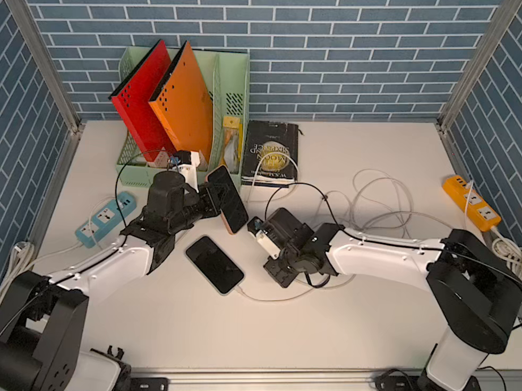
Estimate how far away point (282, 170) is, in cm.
108.1
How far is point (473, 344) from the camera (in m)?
0.492
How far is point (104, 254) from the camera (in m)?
0.560
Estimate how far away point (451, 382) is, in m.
0.618
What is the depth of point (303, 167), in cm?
111.7
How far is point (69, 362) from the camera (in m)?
0.456
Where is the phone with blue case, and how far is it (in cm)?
(223, 273), 91.1 cm
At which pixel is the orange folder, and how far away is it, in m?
(178, 99), 0.886 m
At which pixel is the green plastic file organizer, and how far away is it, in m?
(131, 163), 1.114 m
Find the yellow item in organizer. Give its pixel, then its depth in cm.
(232, 128), 118.8 cm
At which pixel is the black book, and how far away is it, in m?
(271, 160), 1.102 m
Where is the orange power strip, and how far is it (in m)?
(458, 189), 1.044 m
